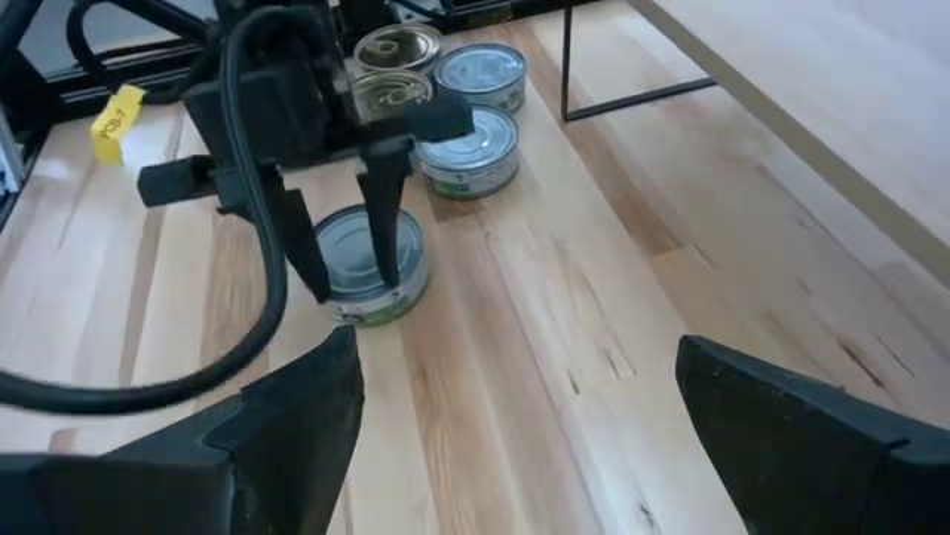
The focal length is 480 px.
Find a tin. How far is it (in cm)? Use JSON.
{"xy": [469, 164], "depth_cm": 37.0}
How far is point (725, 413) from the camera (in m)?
0.089
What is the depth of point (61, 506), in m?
0.037
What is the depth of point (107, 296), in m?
0.361
